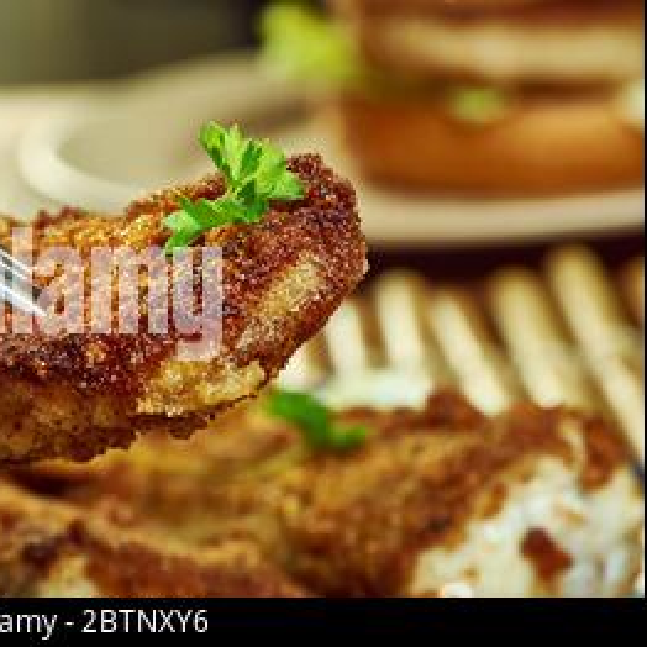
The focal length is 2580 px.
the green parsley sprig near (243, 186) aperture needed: 15 mm.
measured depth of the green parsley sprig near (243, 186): 360 mm.
